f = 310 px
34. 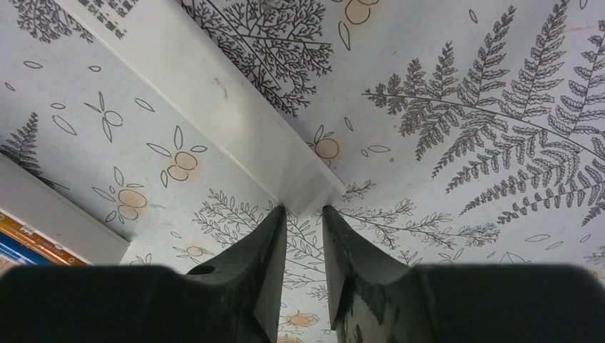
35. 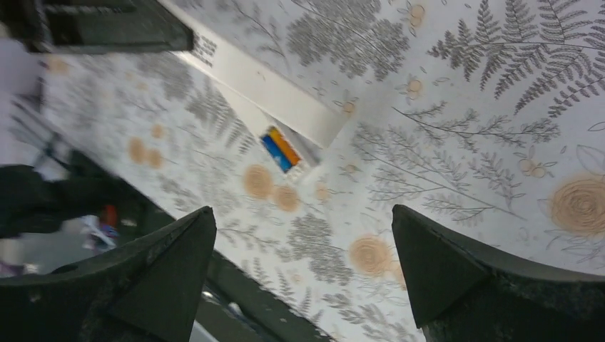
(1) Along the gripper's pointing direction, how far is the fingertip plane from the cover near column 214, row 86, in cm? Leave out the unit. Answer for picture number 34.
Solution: 1.4
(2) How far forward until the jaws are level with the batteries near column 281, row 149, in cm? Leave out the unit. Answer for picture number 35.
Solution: 13.3
